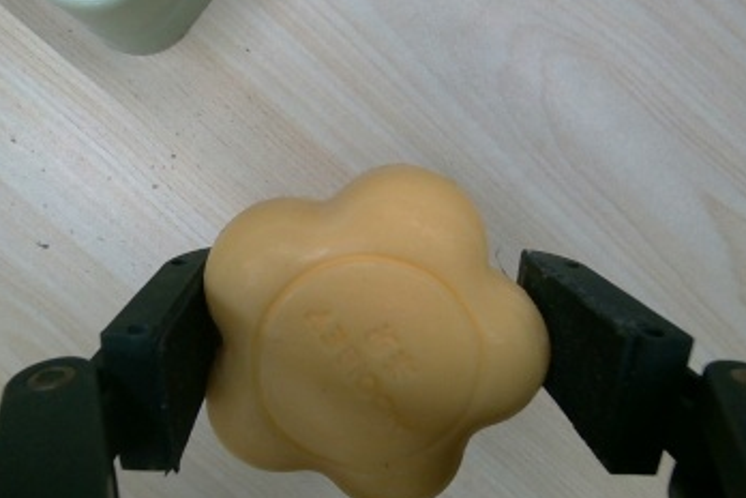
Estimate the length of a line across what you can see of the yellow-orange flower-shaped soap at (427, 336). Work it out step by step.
Real size ≈ 5.6 cm
Edges: (224, 340), (548, 335)
Apparent size = sqrt((548 - 224)^2 + (340 - 335)^2) = 324 px
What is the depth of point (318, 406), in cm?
7.5
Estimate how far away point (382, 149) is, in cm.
15.5
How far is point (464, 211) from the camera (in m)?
0.077
